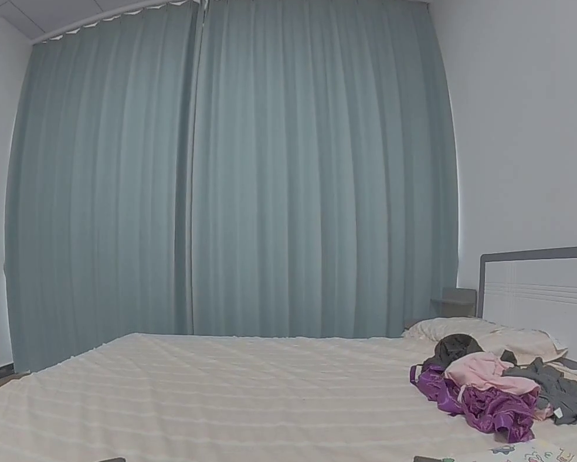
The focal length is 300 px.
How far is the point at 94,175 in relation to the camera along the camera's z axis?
1895 mm

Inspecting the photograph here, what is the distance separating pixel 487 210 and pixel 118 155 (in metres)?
2.299

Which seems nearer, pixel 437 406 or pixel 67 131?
pixel 437 406

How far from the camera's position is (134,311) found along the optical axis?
174.1 cm

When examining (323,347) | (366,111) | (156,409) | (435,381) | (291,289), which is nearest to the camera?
(156,409)

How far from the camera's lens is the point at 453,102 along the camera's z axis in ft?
6.538

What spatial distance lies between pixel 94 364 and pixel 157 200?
47.09 inches

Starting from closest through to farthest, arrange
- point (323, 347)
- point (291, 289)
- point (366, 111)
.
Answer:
point (323, 347), point (291, 289), point (366, 111)

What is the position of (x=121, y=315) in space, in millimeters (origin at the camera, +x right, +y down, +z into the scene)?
(-1081, 497, 1734)

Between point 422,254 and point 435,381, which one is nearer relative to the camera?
point 435,381

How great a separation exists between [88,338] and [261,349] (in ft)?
4.417

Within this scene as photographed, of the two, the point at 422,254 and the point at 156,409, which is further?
the point at 422,254

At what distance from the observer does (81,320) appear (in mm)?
1722

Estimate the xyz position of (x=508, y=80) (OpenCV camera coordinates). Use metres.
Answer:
(1.130, -0.848, 1.386)

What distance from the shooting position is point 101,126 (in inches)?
77.12

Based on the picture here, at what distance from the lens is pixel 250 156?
6.328 ft

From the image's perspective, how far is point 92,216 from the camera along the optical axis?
1844 mm

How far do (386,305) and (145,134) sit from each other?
1.917 metres

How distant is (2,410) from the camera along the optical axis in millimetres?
458

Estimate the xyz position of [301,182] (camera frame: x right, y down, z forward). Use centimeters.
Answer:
(7.7, -29.7, 190.3)

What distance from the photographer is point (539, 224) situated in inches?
46.29

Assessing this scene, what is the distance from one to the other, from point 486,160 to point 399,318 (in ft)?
3.594

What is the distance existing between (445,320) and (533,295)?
452mm
